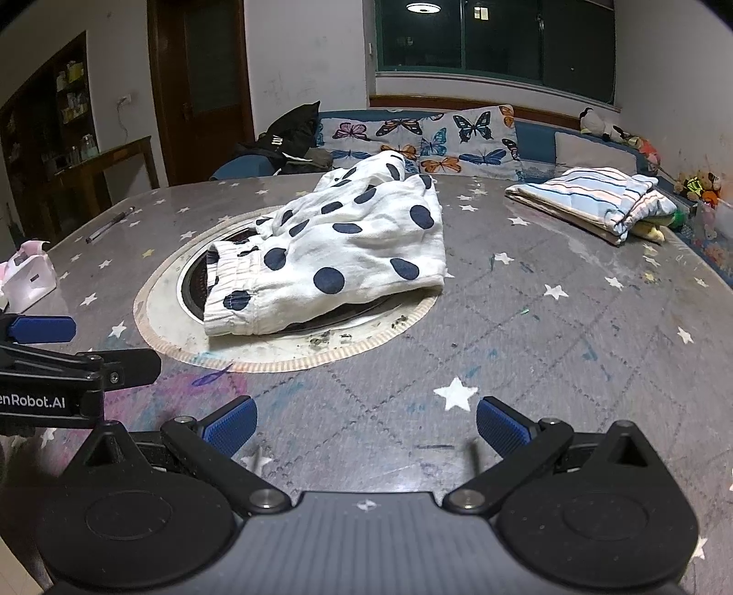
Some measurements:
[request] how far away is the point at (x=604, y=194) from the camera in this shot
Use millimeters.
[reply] 363
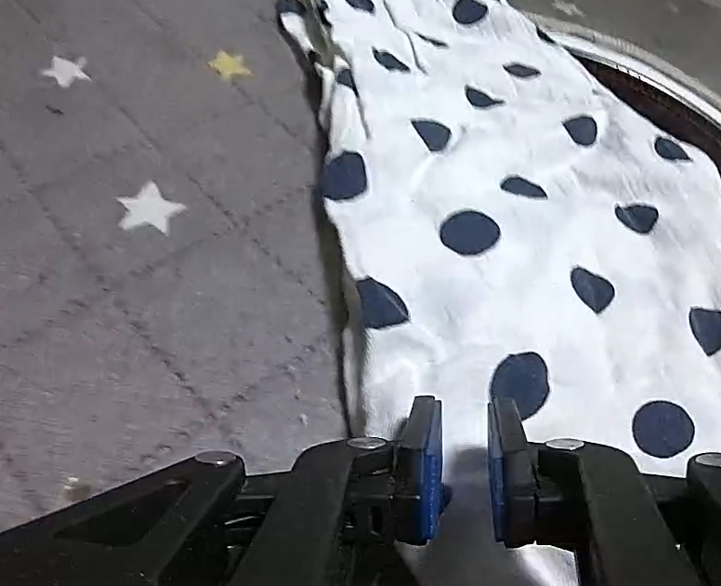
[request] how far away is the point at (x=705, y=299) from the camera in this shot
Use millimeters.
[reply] 233
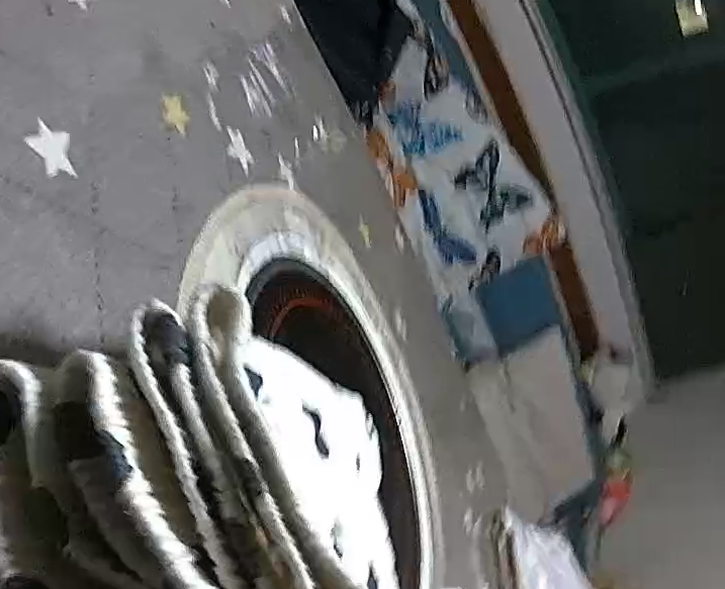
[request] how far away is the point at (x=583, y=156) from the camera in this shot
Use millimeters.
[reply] 2724
